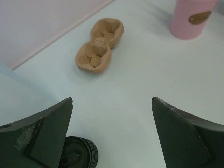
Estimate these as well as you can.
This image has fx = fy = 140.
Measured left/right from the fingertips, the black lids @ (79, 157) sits 0.07 metres left.
